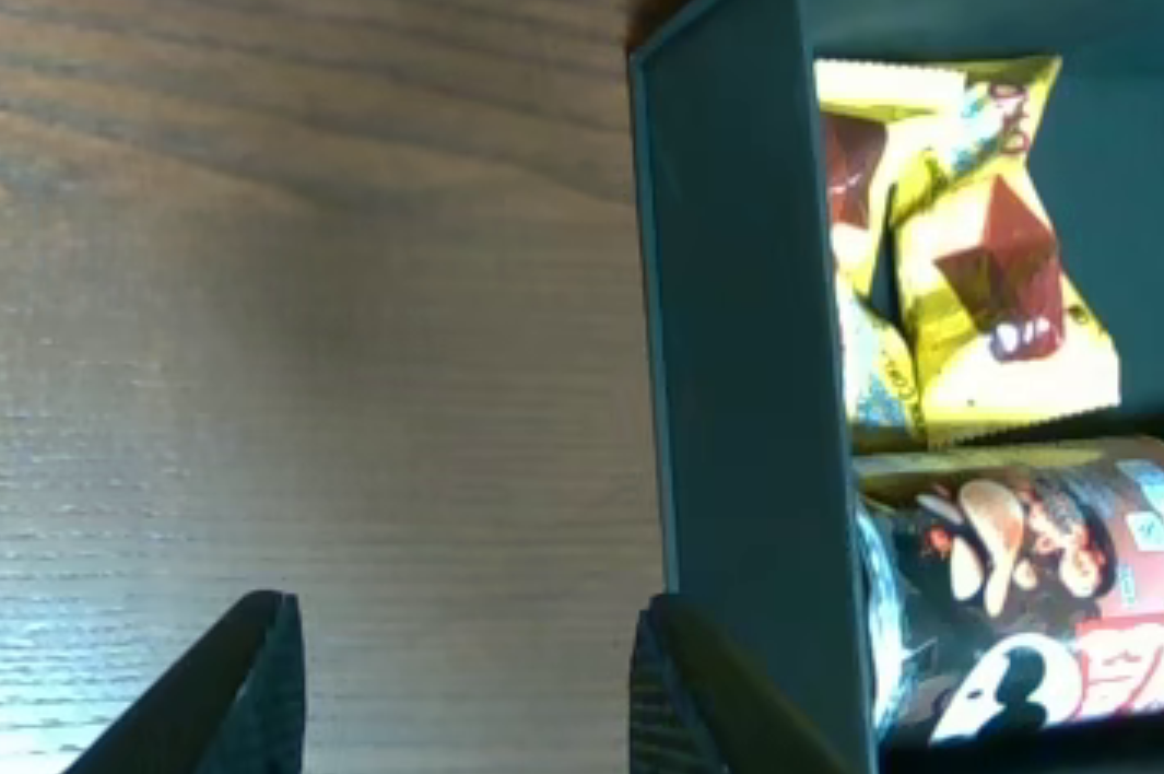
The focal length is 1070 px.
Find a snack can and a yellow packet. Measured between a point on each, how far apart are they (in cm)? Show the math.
Snack can: pixel (1067, 578), depth ~ 22.2 cm
Yellow packet: pixel (1018, 365), depth ~ 26.2 cm
Offset across the image ~ 4.3 cm
Depth offset = 26.2 - 22.2 = 4.0 cm
Straight-line distance = sqrt(offset across the image**2 + depth offset**2) = sqrt(4.3**2 + 4.0**2) = 5.9 cm
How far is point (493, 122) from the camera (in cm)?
28.3
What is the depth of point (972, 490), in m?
0.231
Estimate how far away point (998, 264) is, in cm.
26.4
